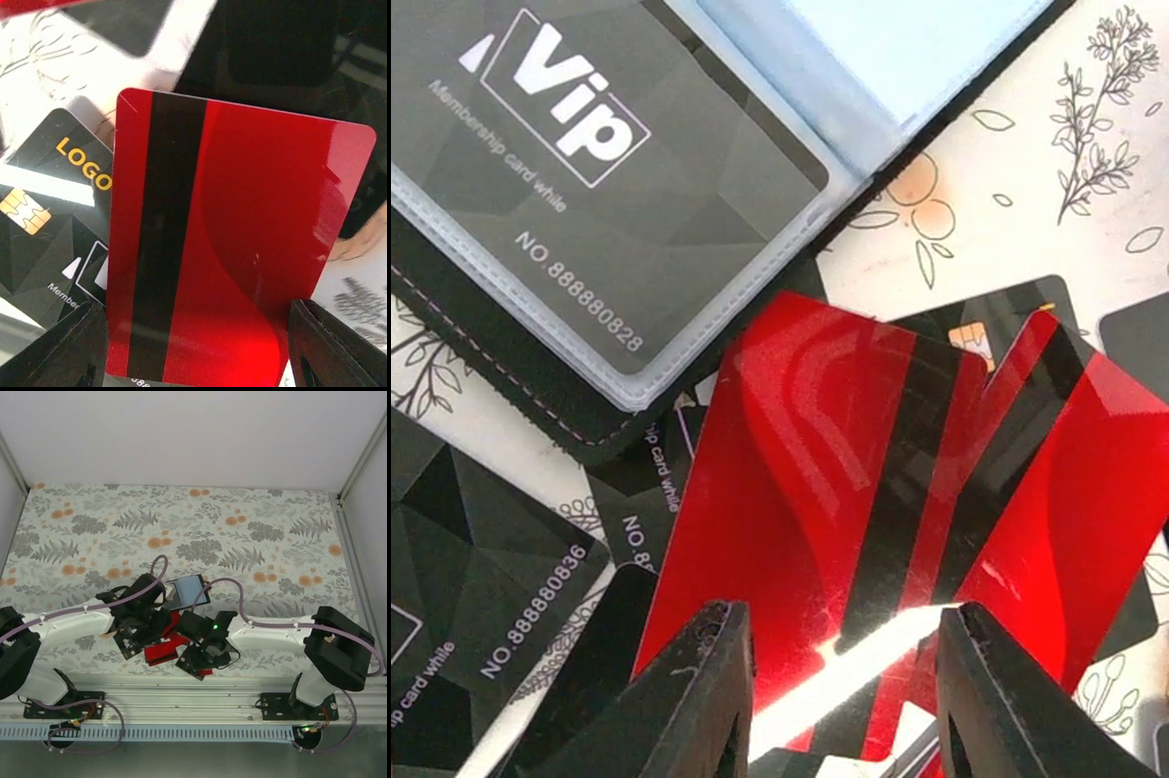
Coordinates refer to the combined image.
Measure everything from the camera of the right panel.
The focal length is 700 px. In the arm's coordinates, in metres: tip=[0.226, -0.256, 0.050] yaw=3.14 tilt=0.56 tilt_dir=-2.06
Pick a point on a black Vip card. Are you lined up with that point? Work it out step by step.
Black Vip card: at (566, 164)
Spot straight below the gripper: (786, 575)
Gap right in the picture ≈ -0.040 m
Gap up in the picture ≈ 0.074 m
Picture right, in the arm's axes = (cos(yaw), sin(yaw)) = (cos(3.14), sin(3.14)) = (-1.000, 0.002)
Picture up, in the arm's axes = (-sin(yaw), cos(yaw)) = (-0.002, -1.000)
Move = gap right × picture right + gap up × picture up = -0.040 × (-1.000, 0.002) + 0.074 × (-0.002, -1.000) = (0.040, -0.074) m
New position = tip + move = (0.226, -0.256) + (0.040, -0.074) = (0.266, -0.330) m
Distance to move = √(0.040² + (-0.074)²) = 0.084 m
Lined up (within 0.02 m)? 0.084 ≥ 0.02, so no
